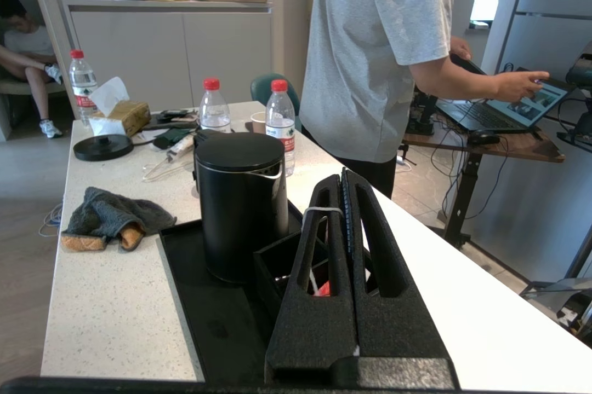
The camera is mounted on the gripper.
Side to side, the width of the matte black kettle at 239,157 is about 11.6 cm.
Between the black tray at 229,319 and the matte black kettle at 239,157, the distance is 21.0 cm.
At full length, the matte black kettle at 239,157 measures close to 21.4 cm.
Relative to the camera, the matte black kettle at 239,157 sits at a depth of 44.8 cm.
